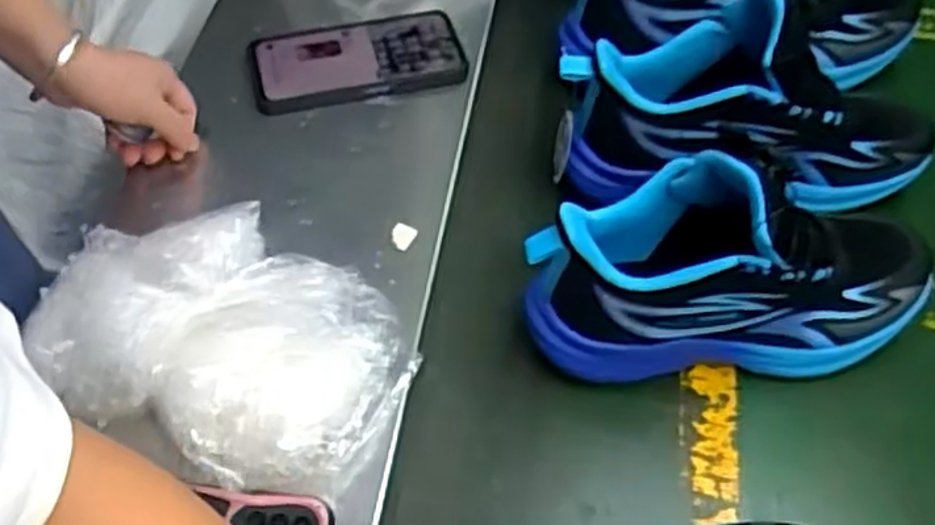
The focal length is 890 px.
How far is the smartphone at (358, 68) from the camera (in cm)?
68.8
